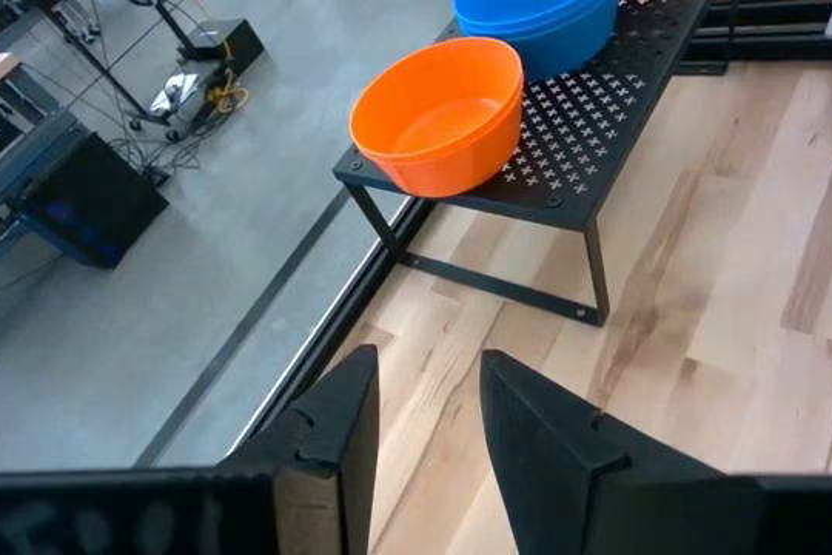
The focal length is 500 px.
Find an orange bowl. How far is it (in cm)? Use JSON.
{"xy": [436, 110], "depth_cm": 38.1}
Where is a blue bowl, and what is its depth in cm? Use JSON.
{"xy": [563, 45], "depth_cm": 34.0}
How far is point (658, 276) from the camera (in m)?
0.39
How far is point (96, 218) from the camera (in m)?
2.27
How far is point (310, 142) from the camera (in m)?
2.35
